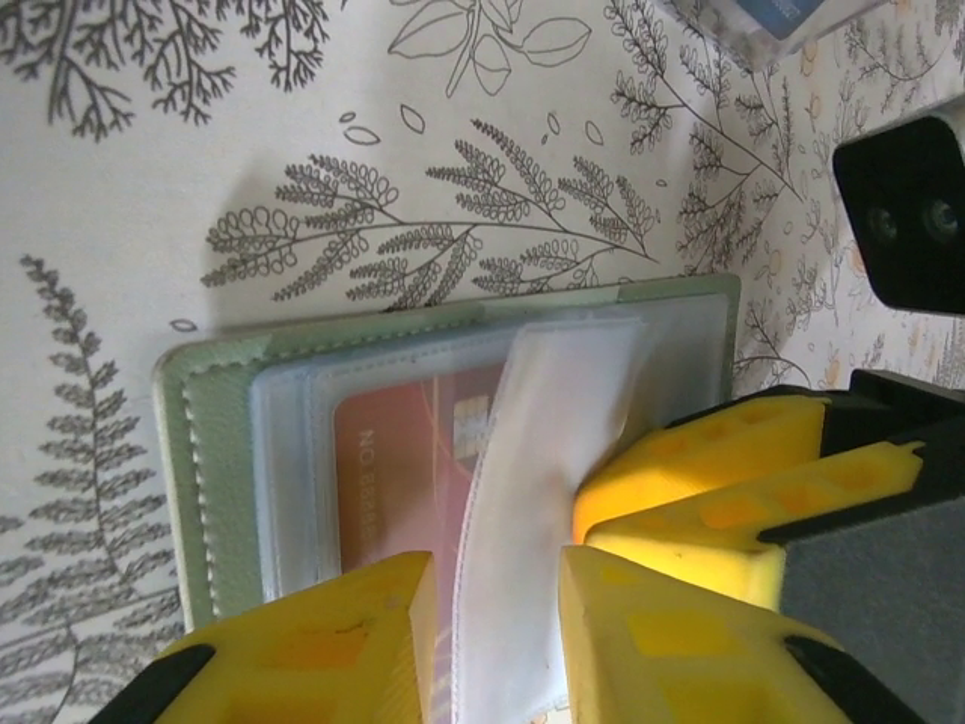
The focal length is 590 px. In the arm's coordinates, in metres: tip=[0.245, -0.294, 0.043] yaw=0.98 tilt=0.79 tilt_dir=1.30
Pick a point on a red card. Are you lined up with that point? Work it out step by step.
Red card: at (400, 468)
Spot straight below the gripper: (427, 535)
Error right in the image ≈ -0.005 m
Error up in the image ≈ 0.015 m
Image right, in the arm's axes = (cos(yaw), sin(yaw)) = (cos(0.98), sin(0.98)) = (0.557, 0.830)
Image up, in the arm's axes = (-sin(yaw), cos(yaw)) = (-0.830, 0.557)
Move = error right × image right + error up × image up = -0.005 × (0.557, 0.830) + 0.015 × (-0.830, 0.557) = (-0.015, 0.004) m
New position = tip + move = (0.245, -0.294) + (-0.015, 0.004) = (0.230, -0.290) m
Length of the move = √((-0.015)² + 0.004²) = 0.016 m
Lined up (within 0.02 m)? 0.016 < 0.02, so yes
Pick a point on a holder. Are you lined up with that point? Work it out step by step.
Holder: at (211, 438)
Spot straight below the gripper: (427, 535)
Error right in the image ≈ -0.033 m
Error up in the image ≈ 0.026 m
Image right, in the arm's axes = (cos(yaw), sin(yaw)) = (cos(0.98), sin(0.98)) = (0.557, 0.830)
Image up, in the arm's axes = (-sin(yaw), cos(yaw)) = (-0.830, 0.557)
Move = error right × image right + error up × image up = -0.033 × (0.557, 0.830) + 0.026 × (-0.830, 0.557) = (-0.040, -0.013) m
New position = tip + move = (0.245, -0.294) + (-0.040, -0.013) = (0.205, -0.307) m
Length of the move = √((-0.040)² + (-0.013)²) = 0.042 m
Lined up (within 0.02 m)? 0.042 ≥ 0.02, so no
